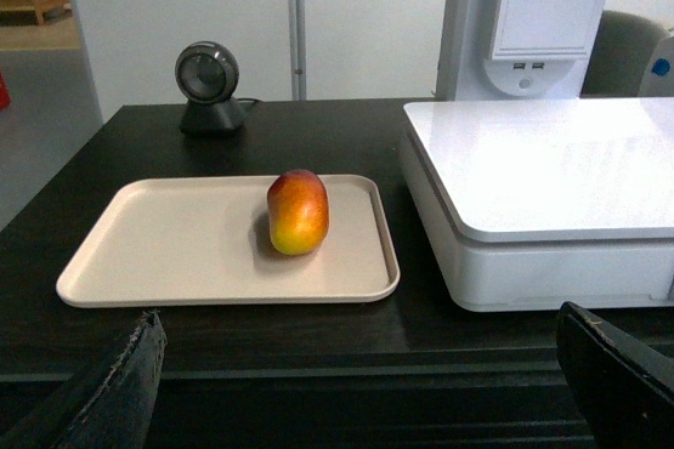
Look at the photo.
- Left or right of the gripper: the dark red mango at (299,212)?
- left
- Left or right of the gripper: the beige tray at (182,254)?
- left
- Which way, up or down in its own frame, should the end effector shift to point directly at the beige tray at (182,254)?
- down
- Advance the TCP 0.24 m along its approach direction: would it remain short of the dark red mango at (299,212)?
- yes
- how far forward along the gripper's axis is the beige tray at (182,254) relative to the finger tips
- around 316 mm
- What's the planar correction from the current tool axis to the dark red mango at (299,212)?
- 22 mm left / 160 mm down
